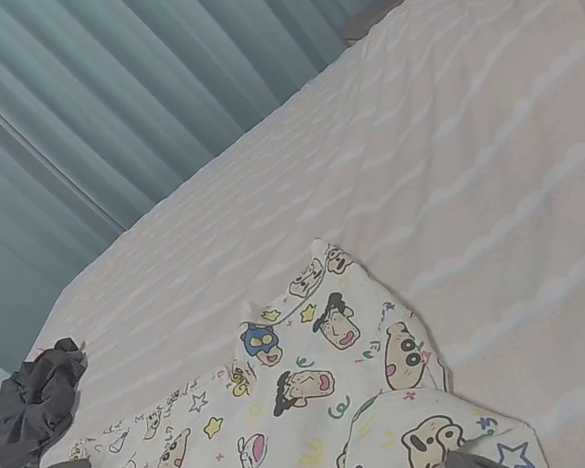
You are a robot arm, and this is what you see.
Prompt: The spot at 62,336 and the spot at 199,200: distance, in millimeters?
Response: approx. 612 mm

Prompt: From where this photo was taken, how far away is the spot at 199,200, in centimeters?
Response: approx. 102.3 cm

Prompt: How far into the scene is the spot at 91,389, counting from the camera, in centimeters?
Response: approx. 61.9 cm

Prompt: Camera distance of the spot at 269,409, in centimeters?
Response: approx. 31.9 cm

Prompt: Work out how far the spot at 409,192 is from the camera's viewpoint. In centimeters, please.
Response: approx. 41.7 cm

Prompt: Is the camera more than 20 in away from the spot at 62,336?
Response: yep

